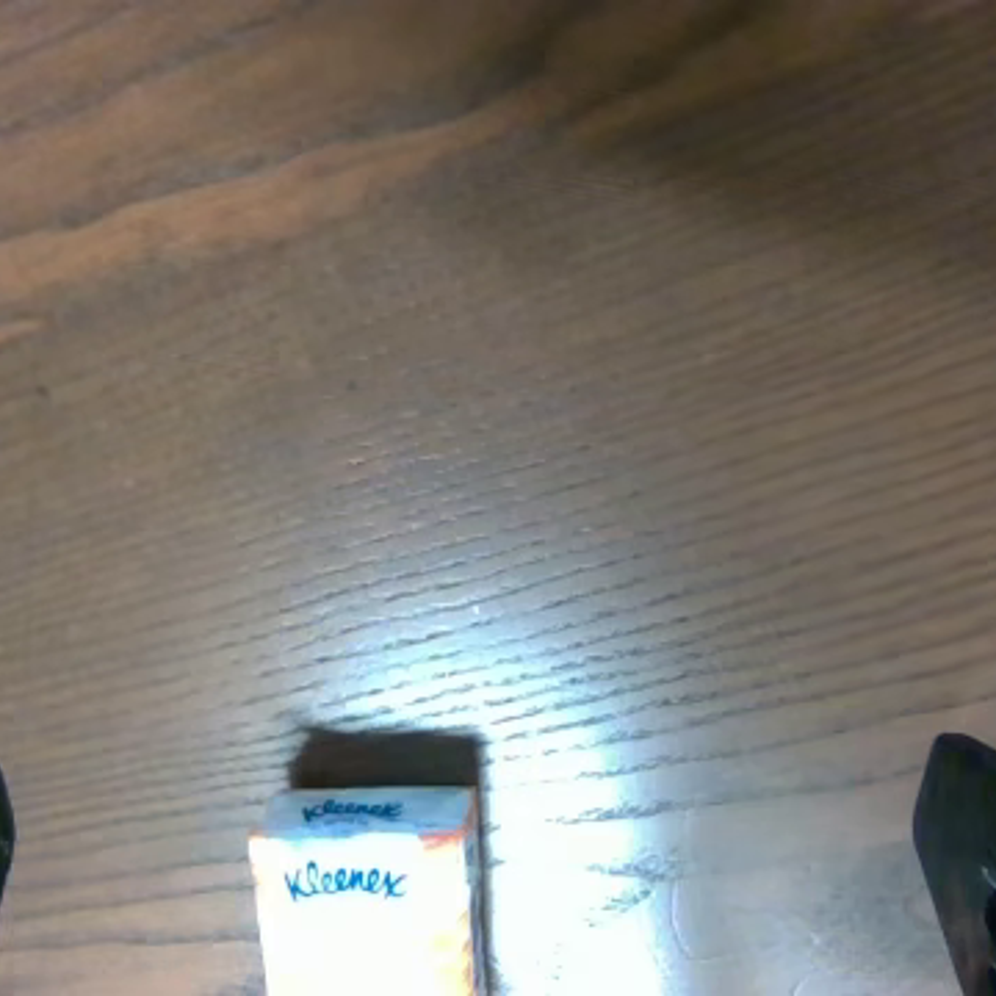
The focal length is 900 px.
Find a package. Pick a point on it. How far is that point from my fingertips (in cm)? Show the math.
Where the fingertips would meet: pixel (446, 824), depth ≈ 9.5 cm
Package: pixel (361, 853), depth ≈ 20.9 cm
Ahead = object depth - fingertip depth = 20.9 - 9.5 = 11.4 cm
Right of the fingertips ≈ -2.0 cm
Down from the fingertips ≈ 4.9 cm
Straight-line distance = sqrt(ahead^2 + right^2 + down^2) = sqrt(11.4^2 + (-2.0)^2 + 4.9^2) = 12.6 cm
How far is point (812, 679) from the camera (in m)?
0.21
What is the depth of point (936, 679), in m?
0.21
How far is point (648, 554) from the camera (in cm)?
21.2
